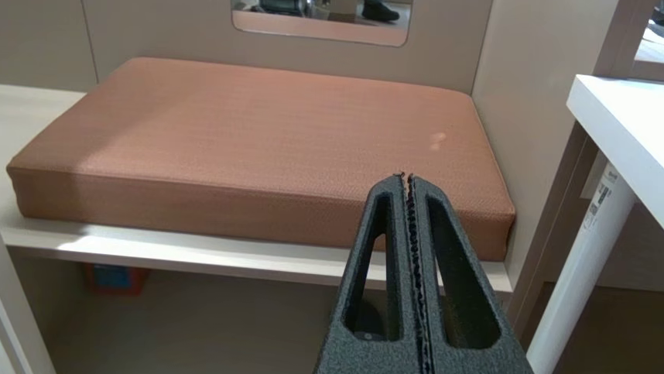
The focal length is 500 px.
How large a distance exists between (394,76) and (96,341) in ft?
2.557

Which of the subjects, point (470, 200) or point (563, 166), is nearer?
point (563, 166)

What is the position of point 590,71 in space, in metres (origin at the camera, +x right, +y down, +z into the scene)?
(0.253, -0.113, 0.483)

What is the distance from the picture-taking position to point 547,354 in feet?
1.932

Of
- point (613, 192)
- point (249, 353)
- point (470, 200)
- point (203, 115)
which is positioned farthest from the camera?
point (249, 353)

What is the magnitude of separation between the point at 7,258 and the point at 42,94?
1.750 ft

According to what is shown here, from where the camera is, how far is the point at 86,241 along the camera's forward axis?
67.7 centimetres

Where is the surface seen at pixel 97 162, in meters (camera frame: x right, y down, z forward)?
(-0.310, -0.031, 0.678)

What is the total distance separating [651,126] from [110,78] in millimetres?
847

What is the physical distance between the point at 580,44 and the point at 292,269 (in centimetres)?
42.4

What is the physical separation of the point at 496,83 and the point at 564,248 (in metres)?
0.343

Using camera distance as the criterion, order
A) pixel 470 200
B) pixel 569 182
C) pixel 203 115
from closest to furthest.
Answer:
pixel 569 182, pixel 470 200, pixel 203 115

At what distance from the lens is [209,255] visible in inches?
26.10

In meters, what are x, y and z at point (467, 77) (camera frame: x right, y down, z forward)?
(0.273, -0.218, 1.008)

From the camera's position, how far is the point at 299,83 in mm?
970

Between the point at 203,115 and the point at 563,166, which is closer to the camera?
the point at 563,166

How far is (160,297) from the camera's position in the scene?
1.050 metres

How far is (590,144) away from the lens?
0.519 meters

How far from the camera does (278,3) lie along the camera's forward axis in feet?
3.192

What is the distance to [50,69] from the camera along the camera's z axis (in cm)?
107.3

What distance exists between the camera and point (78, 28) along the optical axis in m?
1.021

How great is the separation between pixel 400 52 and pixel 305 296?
54.4cm

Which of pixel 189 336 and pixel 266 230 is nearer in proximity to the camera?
pixel 266 230
